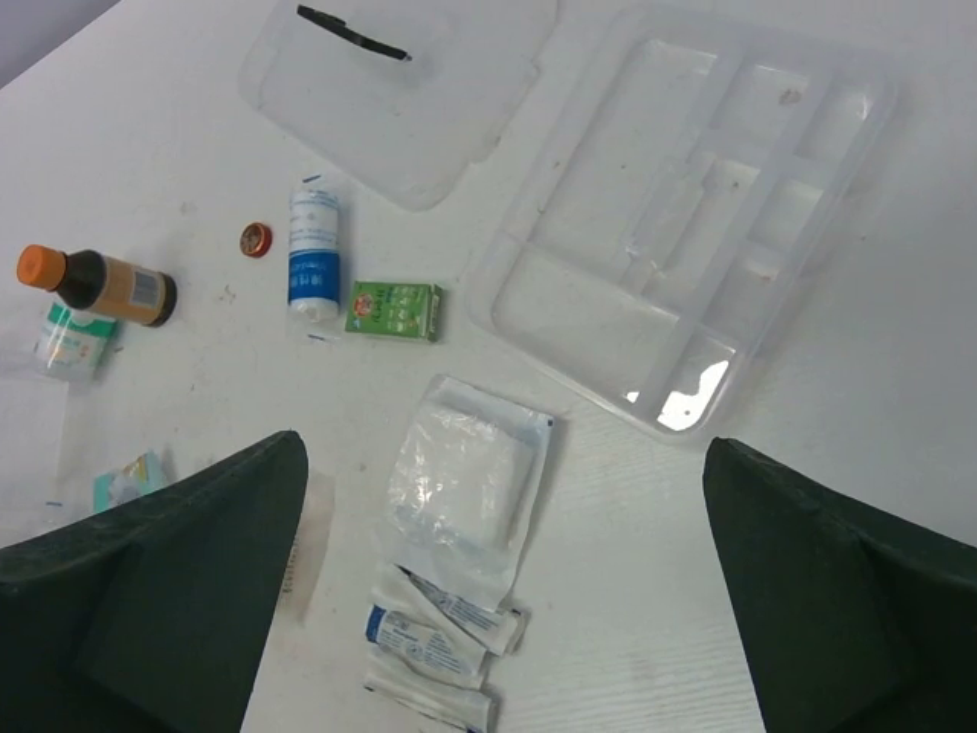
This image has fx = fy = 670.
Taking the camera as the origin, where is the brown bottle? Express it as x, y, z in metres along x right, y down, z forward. -0.294, -0.057, 0.470
